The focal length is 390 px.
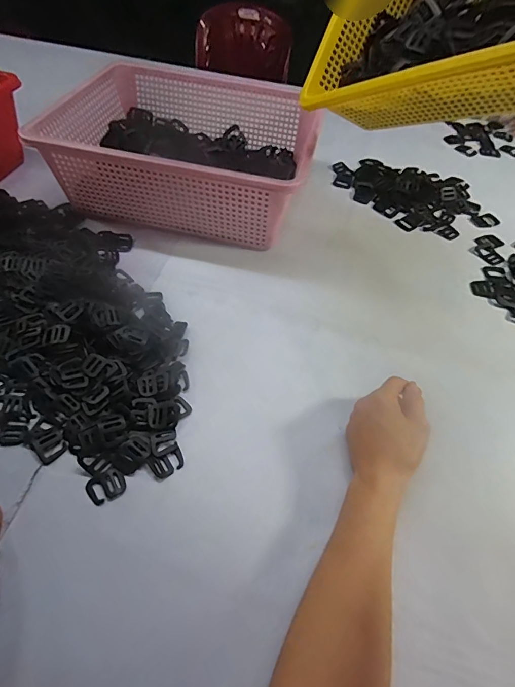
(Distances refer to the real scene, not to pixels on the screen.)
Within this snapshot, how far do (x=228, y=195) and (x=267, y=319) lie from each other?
17.2cm

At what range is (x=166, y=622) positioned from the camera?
305mm

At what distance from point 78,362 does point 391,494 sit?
1.099ft

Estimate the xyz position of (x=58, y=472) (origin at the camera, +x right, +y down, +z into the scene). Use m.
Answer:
(-0.187, 0.121, 0.362)

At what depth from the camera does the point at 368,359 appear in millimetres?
468

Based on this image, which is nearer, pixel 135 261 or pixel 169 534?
pixel 169 534

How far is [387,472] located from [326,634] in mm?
131

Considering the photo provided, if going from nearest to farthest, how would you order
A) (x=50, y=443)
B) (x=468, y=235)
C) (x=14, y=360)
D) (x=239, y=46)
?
1. (x=50, y=443)
2. (x=14, y=360)
3. (x=468, y=235)
4. (x=239, y=46)

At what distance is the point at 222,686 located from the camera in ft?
0.929

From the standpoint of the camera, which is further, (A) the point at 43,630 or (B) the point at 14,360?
(B) the point at 14,360

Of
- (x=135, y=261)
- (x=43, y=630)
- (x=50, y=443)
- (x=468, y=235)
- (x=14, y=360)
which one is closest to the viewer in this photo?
(x=43, y=630)

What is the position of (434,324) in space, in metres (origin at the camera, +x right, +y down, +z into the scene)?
(0.236, -0.025, 0.514)

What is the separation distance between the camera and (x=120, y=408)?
1.289 ft

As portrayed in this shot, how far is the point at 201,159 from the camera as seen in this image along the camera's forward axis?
2.127ft

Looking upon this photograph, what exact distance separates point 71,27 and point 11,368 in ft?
8.541

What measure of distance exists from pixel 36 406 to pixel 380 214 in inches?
23.42

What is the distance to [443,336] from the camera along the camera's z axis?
0.504 metres

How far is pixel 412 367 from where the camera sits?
46.7 cm

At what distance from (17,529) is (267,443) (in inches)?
9.19

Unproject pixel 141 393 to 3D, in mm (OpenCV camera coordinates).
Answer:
(-122, 53, 405)

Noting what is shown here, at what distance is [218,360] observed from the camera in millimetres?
456

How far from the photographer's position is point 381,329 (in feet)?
1.629

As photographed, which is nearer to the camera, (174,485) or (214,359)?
(174,485)
